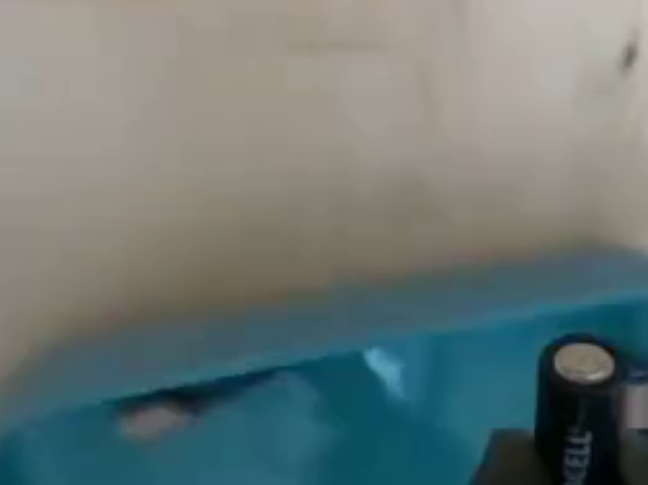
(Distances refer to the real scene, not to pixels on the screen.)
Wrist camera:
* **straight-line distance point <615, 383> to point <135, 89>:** 5.3 inches
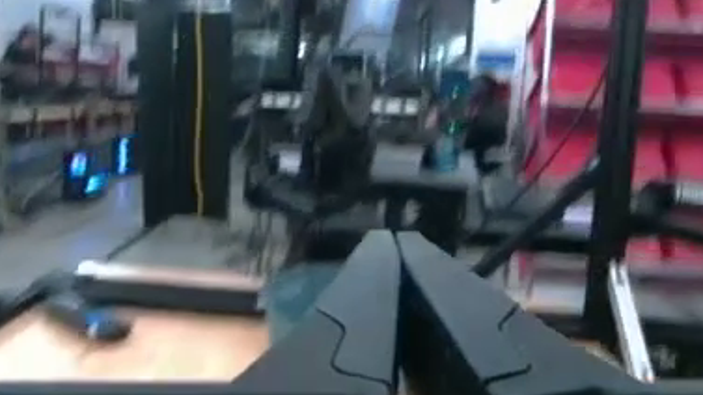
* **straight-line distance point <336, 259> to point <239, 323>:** 5.8 inches
